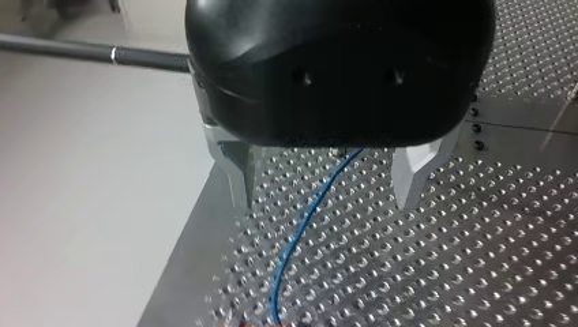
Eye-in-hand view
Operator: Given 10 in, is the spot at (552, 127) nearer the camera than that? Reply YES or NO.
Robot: NO
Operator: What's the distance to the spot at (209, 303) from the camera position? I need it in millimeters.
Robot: 347 mm
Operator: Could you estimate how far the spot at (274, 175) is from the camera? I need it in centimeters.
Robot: 44.6 cm
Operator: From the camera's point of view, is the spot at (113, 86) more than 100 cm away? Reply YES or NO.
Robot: YES
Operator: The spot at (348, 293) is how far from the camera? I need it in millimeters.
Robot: 351 mm
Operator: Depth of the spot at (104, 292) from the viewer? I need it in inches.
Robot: 44.5 in
